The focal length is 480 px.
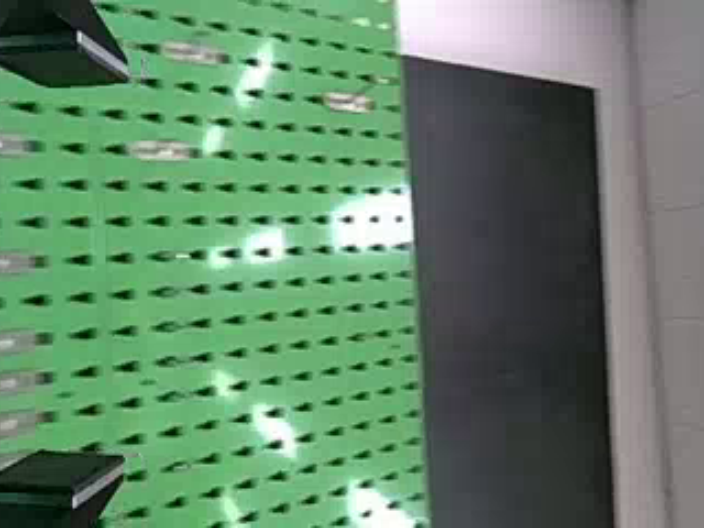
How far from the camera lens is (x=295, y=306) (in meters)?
0.754

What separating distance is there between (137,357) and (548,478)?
3.065ft

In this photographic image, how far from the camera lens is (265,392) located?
2.387 ft

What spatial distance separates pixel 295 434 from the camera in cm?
74.5

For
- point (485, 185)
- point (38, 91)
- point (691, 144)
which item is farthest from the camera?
point (691, 144)

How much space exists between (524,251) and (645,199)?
53.1 centimetres

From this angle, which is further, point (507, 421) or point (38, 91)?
point (507, 421)

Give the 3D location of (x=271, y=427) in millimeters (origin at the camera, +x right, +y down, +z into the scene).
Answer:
(-123, 252, 730)

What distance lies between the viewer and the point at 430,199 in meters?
0.949

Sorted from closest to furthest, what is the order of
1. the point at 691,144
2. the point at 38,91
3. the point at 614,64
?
the point at 38,91
the point at 691,144
the point at 614,64

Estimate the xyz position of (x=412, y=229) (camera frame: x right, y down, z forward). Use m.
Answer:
(0.119, -0.067, 0.930)

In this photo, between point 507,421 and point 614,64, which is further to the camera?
point 614,64

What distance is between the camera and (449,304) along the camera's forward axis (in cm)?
96.6

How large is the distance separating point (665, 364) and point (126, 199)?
1387 mm

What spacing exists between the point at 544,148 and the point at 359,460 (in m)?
0.800

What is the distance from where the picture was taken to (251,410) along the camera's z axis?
0.717 metres

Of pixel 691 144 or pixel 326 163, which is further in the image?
pixel 691 144

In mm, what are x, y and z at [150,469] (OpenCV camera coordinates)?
(-277, 283, 653)

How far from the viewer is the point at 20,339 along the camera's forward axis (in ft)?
1.955

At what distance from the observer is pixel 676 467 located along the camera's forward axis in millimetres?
1276

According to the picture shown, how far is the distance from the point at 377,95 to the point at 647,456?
1.202m

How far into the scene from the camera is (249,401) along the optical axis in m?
0.717

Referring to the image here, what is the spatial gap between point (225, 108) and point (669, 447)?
1.426m
